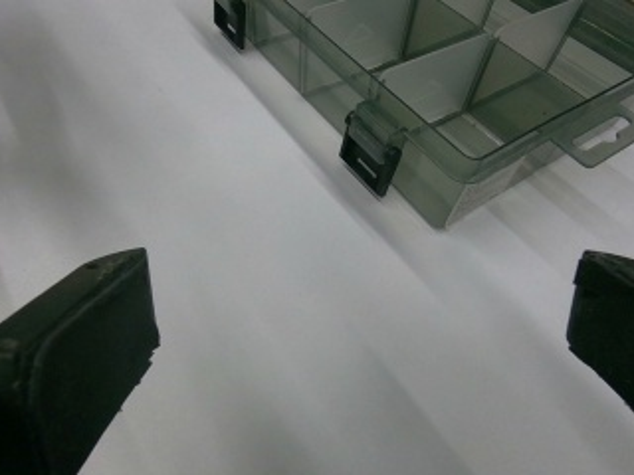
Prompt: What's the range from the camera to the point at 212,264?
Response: 15.5 centimeters.

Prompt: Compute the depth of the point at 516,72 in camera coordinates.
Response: 17.5 centimeters.

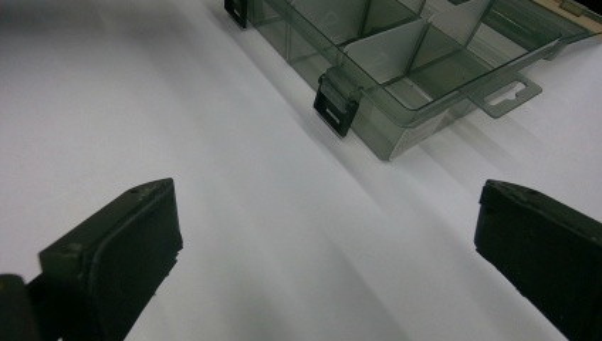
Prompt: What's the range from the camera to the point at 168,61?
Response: 20.0 centimeters.

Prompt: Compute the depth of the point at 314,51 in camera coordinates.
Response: 17.0 centimeters.

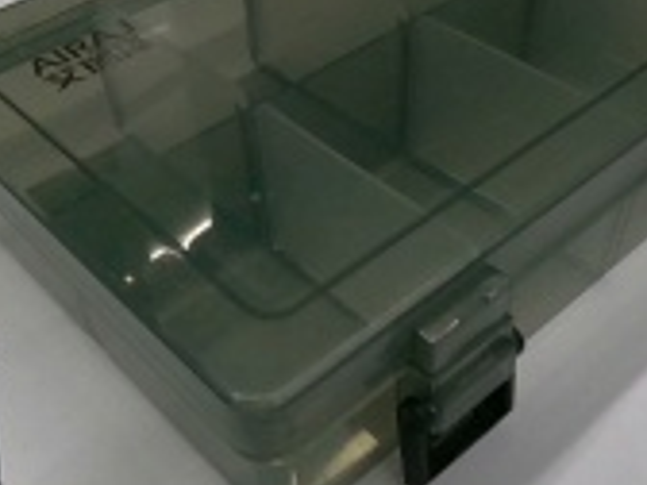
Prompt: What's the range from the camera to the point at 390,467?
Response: 16.0 centimeters.

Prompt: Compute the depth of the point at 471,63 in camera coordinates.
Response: 18.8 centimeters.

